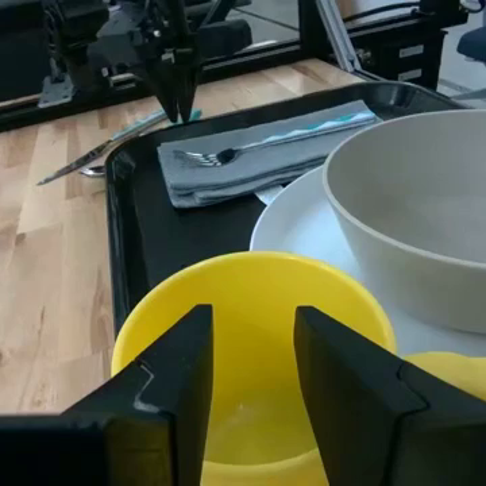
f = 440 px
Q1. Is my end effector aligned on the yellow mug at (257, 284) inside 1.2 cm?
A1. No.

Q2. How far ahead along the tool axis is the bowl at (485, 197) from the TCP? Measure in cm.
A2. About 19.5 cm, forward only.

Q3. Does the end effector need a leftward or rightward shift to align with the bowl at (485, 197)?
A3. right

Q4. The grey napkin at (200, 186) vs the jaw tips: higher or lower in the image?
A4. The grey napkin at (200, 186) is higher in the image.

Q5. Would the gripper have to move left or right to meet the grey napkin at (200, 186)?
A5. Easy: left.

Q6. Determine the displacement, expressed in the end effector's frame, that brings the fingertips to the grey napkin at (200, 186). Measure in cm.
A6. Move 2.4 cm left, 2.8 cm down and 29.6 cm forward.

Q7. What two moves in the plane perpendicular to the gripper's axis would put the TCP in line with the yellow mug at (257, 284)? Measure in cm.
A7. In the gripper's own frame, pointing the fingers straight at the yellow mug at (257, 284) calls for a shift of 0.8 cm right and 2.2 cm down.

